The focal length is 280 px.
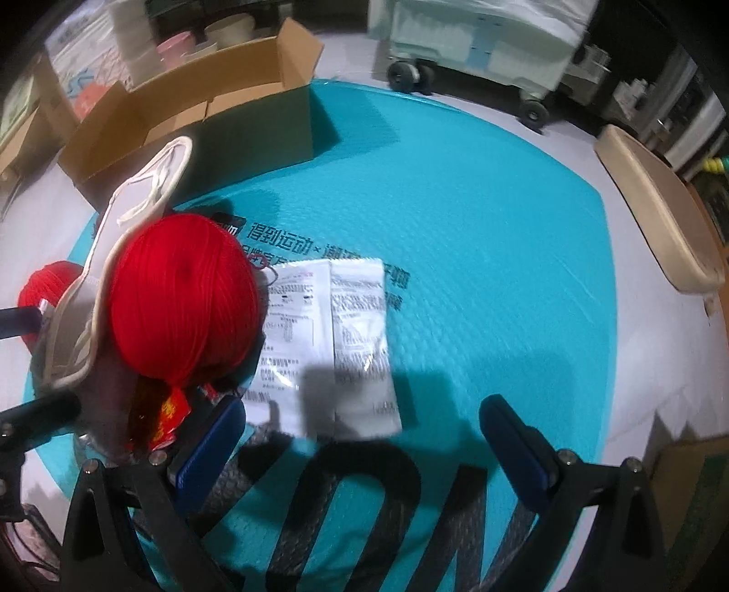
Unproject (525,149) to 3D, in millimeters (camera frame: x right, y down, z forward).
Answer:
(220, -222, 280)

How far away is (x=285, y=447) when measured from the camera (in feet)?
0.575

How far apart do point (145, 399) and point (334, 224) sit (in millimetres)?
205

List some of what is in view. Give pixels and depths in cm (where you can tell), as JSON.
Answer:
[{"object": "white packet", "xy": [328, 337], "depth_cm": 18.1}, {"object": "beige cushion", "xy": [656, 214]}, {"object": "red wrapper", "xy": [169, 410], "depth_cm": 14.9}, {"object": "grey face mask", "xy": [82, 292]}, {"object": "open cardboard box", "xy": [192, 105], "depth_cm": 28.5}, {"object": "wheeled cart", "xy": [479, 46]}]

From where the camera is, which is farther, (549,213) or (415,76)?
(415,76)

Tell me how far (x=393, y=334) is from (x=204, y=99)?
0.449 m

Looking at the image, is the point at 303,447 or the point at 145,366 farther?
the point at 303,447

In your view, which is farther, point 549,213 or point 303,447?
point 549,213

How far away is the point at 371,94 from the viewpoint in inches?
11.98

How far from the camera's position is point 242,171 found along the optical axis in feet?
0.760

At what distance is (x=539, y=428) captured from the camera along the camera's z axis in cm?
18.2

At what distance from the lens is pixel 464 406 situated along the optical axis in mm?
188

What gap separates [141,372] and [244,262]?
0.092 metres

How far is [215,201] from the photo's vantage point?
236 millimetres

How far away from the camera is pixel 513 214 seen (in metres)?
0.243

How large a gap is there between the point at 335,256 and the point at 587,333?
0.248 m

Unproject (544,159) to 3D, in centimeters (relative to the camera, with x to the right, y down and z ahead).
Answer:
(24.8, -21.2, 27.6)

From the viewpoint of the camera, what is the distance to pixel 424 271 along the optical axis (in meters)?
0.220
